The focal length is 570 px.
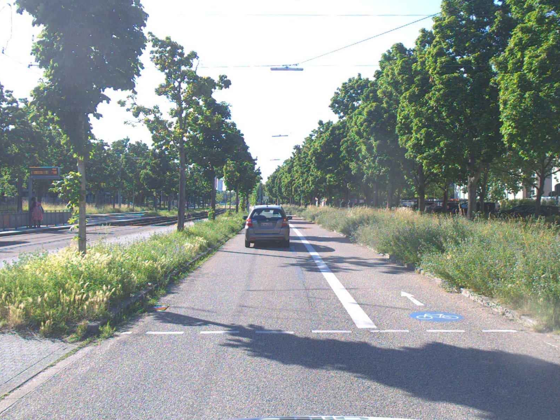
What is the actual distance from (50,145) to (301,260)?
58158mm

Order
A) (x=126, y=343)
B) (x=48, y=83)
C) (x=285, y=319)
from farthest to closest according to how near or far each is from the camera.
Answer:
(x=48, y=83)
(x=285, y=319)
(x=126, y=343)

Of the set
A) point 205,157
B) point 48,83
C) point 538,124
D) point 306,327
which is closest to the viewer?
point 306,327

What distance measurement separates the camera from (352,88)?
2563 inches

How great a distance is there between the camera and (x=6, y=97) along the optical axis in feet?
196

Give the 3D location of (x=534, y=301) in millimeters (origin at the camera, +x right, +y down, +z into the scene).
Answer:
(3353, 1143, 7353)

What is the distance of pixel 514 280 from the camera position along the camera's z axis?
8154 millimetres

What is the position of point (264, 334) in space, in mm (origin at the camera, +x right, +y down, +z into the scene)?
(-194, 1453, 6965)

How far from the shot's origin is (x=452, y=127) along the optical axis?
3368cm

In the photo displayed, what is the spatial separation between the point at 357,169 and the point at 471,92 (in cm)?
2673

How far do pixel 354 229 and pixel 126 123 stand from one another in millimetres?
9640

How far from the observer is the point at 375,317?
7.80m

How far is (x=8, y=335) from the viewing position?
6.87 meters

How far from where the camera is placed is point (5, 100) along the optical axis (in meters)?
58.6

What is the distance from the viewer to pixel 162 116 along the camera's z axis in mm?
20594

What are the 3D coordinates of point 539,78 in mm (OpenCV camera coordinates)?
(10028, -4855, 21589)

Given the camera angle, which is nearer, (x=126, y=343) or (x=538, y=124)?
(x=126, y=343)

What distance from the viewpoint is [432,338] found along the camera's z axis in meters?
6.61

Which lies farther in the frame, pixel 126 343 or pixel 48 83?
pixel 48 83

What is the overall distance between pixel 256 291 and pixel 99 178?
7472 cm

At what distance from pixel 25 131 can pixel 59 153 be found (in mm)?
13253

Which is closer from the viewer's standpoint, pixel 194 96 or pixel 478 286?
pixel 478 286

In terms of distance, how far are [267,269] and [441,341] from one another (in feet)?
25.1
